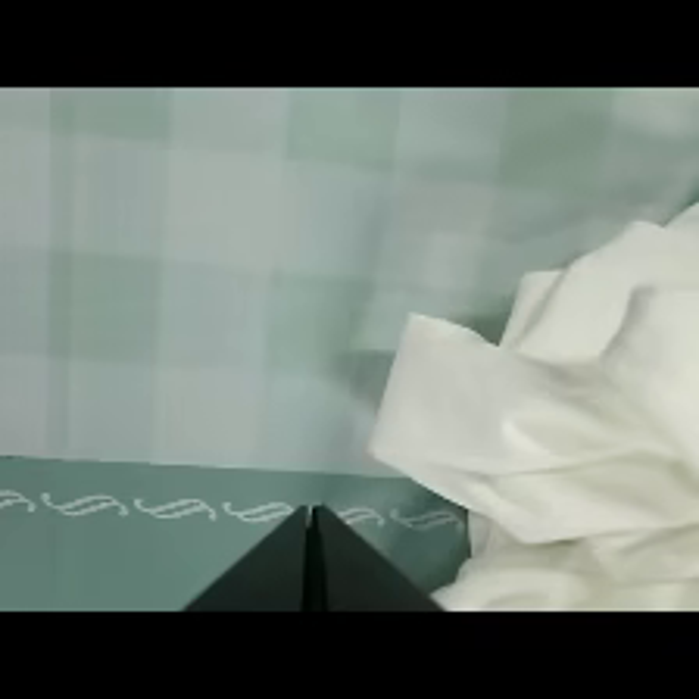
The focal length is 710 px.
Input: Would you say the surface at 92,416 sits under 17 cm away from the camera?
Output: no
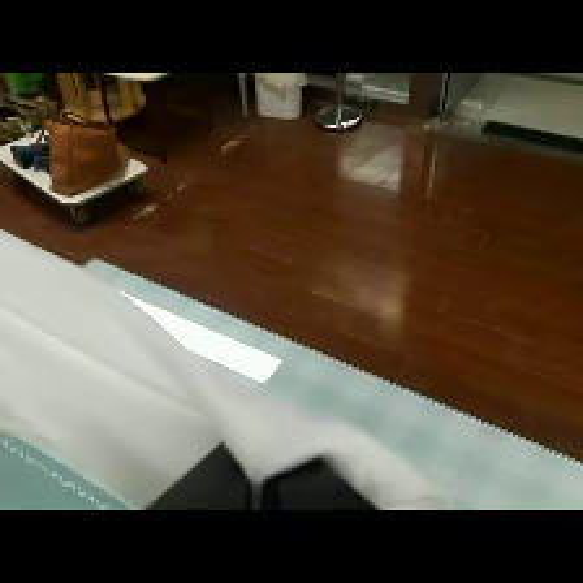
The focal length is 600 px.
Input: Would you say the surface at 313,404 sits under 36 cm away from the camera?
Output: no
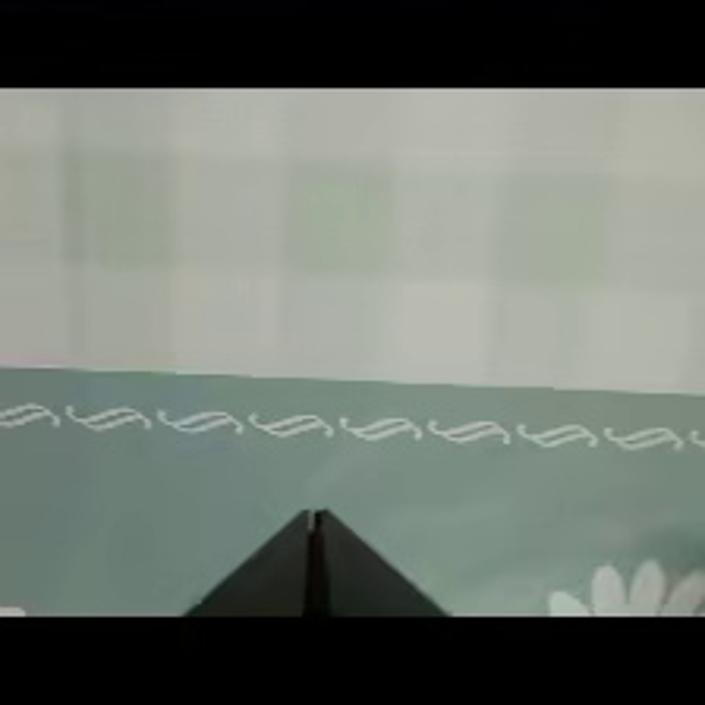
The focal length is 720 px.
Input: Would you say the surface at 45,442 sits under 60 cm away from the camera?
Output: yes
